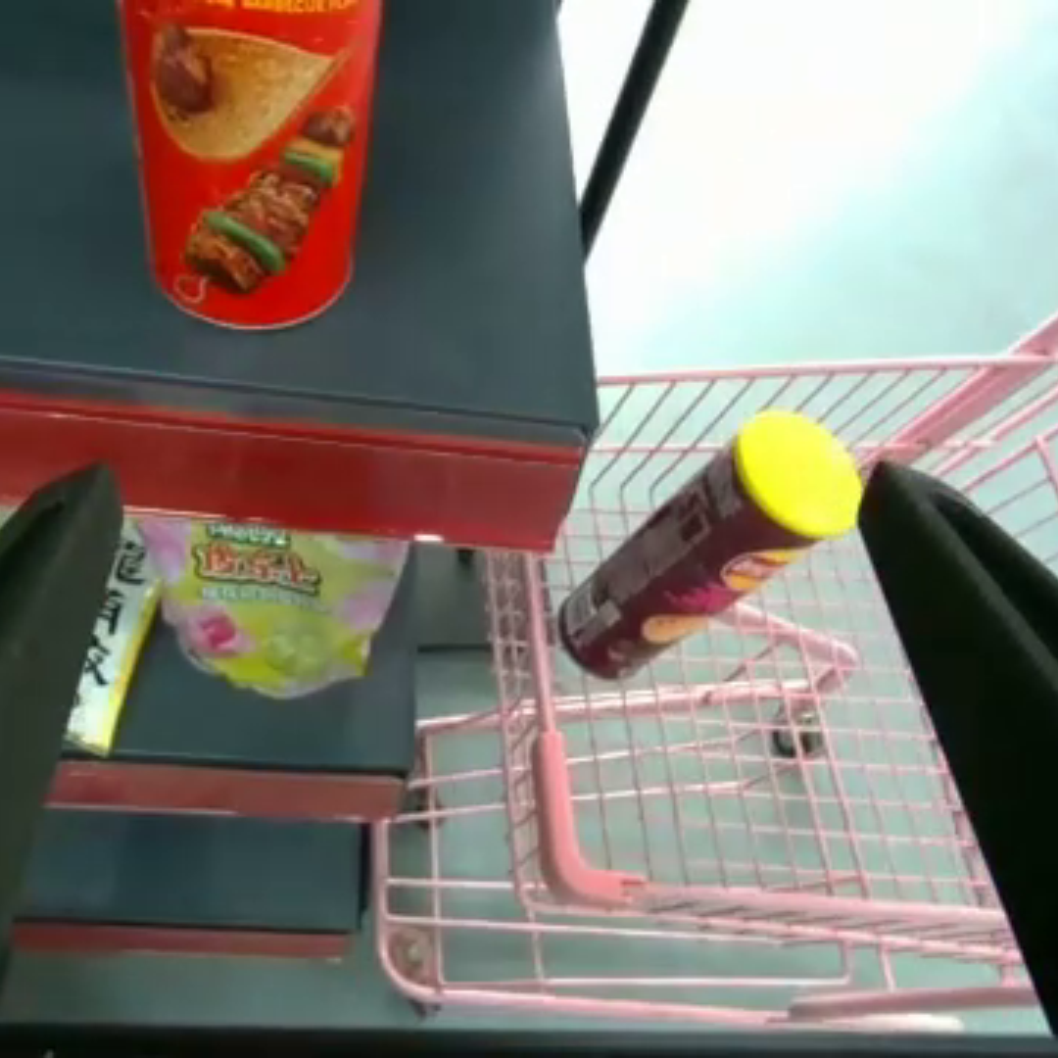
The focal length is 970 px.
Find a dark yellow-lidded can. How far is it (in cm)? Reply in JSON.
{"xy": [703, 551], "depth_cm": 50.1}
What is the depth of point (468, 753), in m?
1.205
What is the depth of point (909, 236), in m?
1.968
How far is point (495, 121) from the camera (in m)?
0.375
